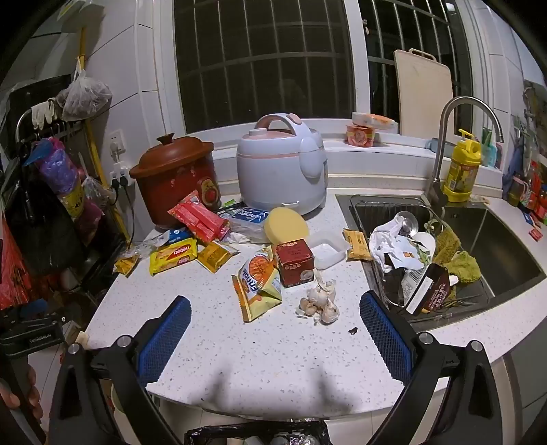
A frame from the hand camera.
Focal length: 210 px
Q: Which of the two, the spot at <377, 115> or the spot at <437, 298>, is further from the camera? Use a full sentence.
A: Between the spot at <377, 115> and the spot at <437, 298>, the object deeper in the scene is the spot at <377, 115>.
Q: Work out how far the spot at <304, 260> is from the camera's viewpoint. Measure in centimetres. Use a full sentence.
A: Along the camera's viewing axis, the spot at <304, 260> is 30.8 cm out.
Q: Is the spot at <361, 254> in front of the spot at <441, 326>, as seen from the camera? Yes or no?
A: No.
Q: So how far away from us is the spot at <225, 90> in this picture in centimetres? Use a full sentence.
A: The depth of the spot at <225, 90> is 72.2 cm.
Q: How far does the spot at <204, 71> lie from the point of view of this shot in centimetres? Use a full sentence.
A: The distance from the camera to the spot at <204, 71> is 66.1 cm.
